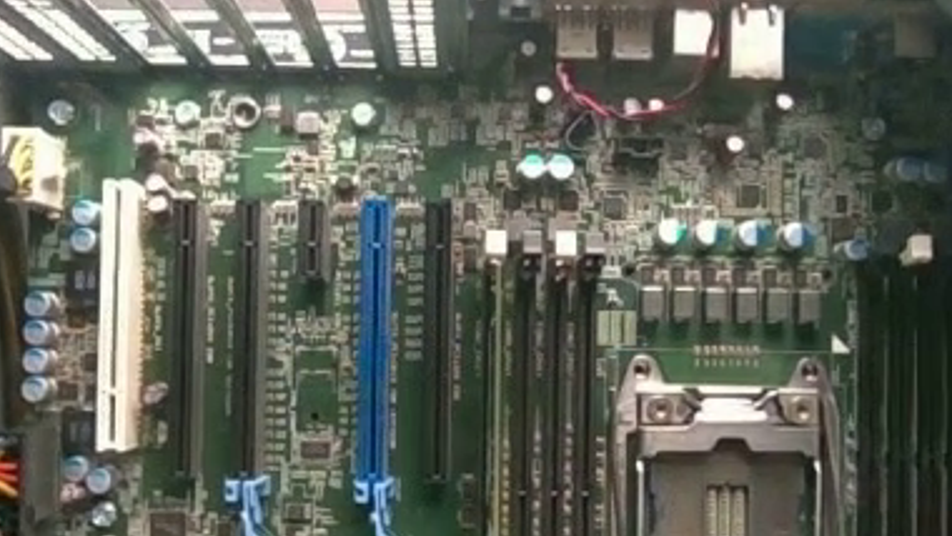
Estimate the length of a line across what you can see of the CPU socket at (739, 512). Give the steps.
Actual size: about 7.7 cm
Edges: (612, 512), (840, 512)
Size in pixels = 840 - 612 = 228 px
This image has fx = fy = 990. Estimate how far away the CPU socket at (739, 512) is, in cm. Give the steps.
Distance = focal length * actual size / size in pixels = 990 * 7.7 / 228 = 33.4 cm
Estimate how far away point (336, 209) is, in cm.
33.0
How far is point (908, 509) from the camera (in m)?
0.33
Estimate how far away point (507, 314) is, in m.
0.33
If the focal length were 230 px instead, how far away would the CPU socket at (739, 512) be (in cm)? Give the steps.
Distance = focal length * actual size / size in pixels = 230 * 7.7 / 228 = 7.8 cm
